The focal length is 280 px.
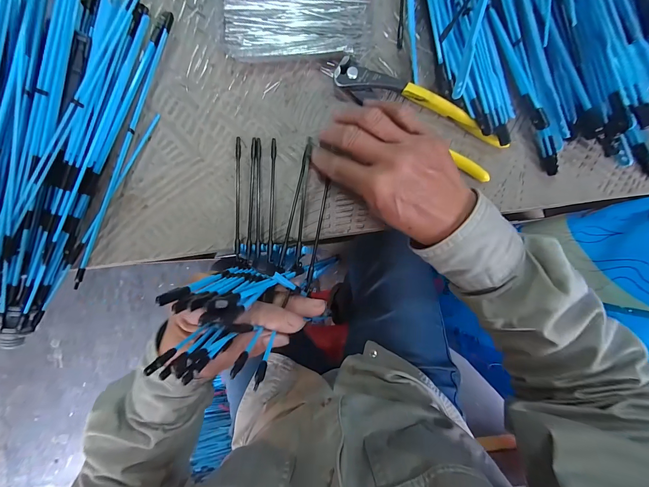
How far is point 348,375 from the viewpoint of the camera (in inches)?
15.68

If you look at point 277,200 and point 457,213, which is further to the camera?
point 277,200

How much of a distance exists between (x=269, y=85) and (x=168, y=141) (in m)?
0.109

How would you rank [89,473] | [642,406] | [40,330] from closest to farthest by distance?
1. [642,406]
2. [89,473]
3. [40,330]

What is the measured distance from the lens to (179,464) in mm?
259

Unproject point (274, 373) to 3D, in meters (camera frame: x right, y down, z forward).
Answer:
(-0.080, 0.208, 0.453)

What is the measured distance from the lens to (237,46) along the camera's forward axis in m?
0.265

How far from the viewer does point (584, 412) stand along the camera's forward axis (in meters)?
0.203

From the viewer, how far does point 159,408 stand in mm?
217

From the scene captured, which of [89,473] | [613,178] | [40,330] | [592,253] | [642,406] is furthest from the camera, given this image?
[40,330]

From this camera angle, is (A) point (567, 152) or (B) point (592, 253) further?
(B) point (592, 253)

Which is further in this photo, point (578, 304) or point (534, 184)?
point (534, 184)

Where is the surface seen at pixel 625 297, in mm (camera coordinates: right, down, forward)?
(411, 74, 387)

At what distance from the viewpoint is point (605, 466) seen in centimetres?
17.0

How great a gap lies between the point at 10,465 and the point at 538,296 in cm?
166.2

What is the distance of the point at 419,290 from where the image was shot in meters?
0.461

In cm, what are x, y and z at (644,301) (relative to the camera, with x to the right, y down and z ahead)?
(42.9, 7.8, 38.0)

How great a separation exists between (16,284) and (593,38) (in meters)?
0.505

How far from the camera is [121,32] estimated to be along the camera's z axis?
9.40 inches

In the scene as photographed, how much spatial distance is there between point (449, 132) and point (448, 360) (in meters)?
0.350

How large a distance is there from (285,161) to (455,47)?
0.601ft

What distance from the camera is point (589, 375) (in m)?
0.210

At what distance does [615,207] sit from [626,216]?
71 millimetres
